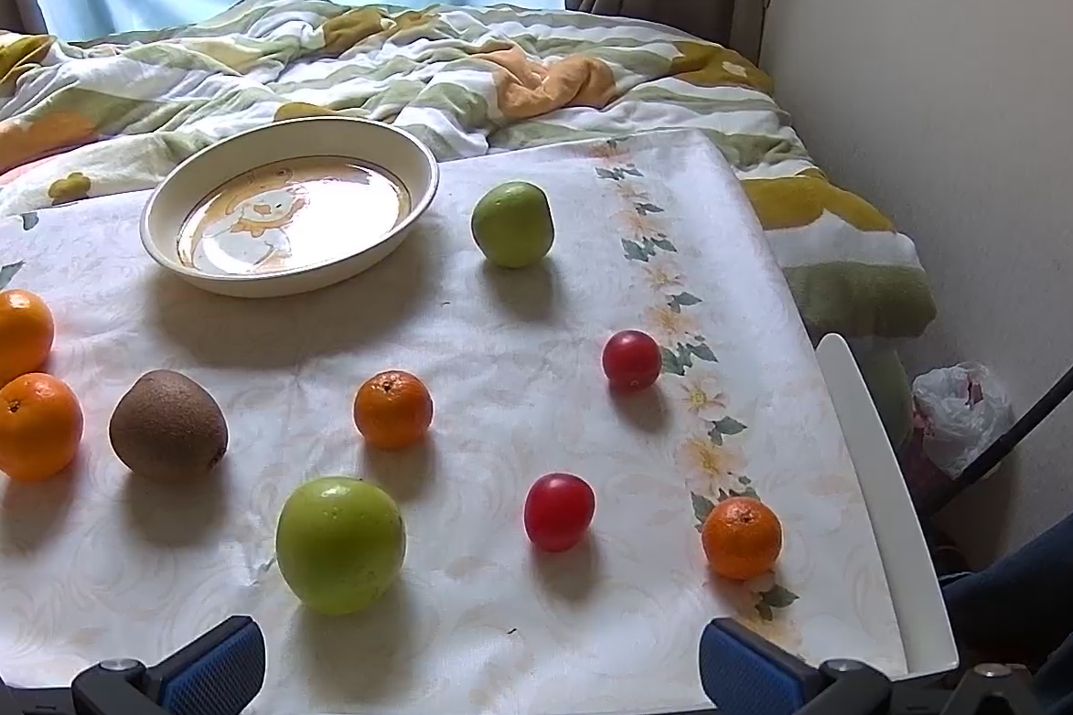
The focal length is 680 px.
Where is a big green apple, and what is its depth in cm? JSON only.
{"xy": [340, 540], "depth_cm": 24.2}
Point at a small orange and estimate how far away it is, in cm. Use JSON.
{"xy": [742, 538], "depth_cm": 26.3}
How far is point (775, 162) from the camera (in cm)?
79.6
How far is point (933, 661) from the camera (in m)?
0.227
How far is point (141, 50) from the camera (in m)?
0.851
